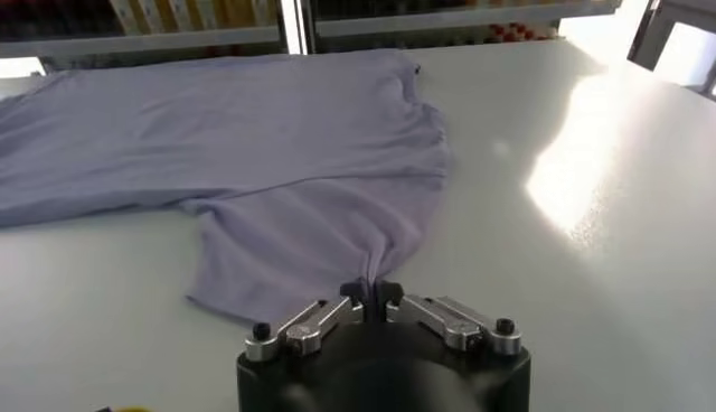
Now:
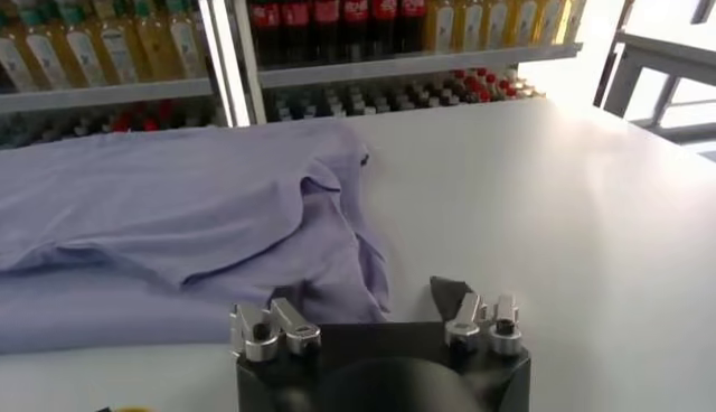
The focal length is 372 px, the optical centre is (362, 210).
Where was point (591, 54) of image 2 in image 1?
[628, 12]
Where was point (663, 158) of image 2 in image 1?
[635, 82]
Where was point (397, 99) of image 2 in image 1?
hidden
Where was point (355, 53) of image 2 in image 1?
[401, 7]
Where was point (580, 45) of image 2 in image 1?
[619, 2]
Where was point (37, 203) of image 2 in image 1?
[191, 94]
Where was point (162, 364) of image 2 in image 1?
[291, 162]
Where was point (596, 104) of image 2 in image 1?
[629, 59]
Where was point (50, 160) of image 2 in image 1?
[188, 72]
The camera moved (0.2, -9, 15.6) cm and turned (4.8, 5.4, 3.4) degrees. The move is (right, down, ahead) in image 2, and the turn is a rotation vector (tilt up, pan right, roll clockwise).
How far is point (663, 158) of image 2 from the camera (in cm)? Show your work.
In image 1: (635, 82)
Lens distortion: small
With the camera's turn undone = (635, 82) rotated by (-4.8, -5.4, -3.4) degrees = (572, 109)
Parallax in x = 572 - 663 = -91 px
Pixels from centre = 572 - 362 = 210 px
Depth = (focal length × move right - pixels from centre × move ahead) / parallax = (372 × 0.2 - 210 × 15.6) / (-91) = (74.4 - 3276) / (-91) = -3201.6 / (-91) = 35.2 cm
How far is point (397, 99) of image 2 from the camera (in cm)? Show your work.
In image 1: hidden, so can't triangulate
Estimated depth ≈ 113.4 cm
